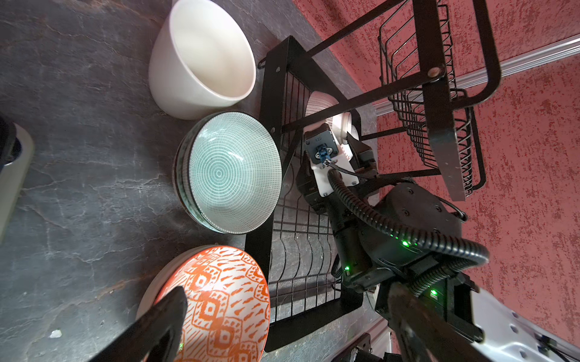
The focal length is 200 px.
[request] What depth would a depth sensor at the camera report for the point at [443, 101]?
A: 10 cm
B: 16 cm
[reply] B
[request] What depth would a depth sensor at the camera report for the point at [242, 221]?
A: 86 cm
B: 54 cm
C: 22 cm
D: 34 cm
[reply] C
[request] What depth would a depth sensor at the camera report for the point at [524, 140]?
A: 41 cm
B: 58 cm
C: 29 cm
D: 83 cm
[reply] B
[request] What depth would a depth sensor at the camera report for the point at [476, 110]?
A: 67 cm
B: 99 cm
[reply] A
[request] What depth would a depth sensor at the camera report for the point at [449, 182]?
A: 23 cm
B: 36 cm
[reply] A
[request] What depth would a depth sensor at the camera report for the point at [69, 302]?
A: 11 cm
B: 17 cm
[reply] B
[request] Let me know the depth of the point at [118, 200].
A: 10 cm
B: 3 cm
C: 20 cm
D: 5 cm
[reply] C
